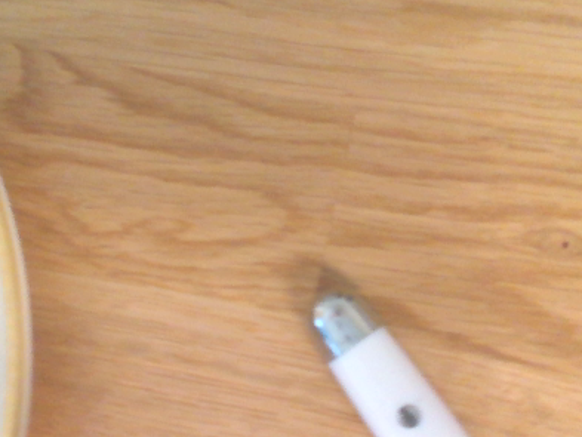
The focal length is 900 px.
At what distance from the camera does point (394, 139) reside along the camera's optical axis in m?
0.22

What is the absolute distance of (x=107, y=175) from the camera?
0.21m

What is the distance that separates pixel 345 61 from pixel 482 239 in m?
0.05

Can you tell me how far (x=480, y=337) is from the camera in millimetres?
210

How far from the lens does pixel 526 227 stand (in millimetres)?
215

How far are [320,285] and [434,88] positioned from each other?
5.5 cm

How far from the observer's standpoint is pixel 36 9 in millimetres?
217

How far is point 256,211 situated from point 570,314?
7.6 centimetres

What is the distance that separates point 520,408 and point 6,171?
5.15 inches

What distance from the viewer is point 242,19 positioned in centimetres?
22.0

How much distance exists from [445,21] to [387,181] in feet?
0.14

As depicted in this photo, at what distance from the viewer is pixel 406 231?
0.21m

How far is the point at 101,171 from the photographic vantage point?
0.691 feet

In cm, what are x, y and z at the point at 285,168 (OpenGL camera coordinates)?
(-0.1, 1.2, -21.4)

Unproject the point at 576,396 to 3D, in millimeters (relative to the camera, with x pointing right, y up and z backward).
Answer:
(65, -41, -208)

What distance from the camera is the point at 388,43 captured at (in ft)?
0.73

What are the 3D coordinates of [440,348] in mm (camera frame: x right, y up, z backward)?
(34, -30, -208)
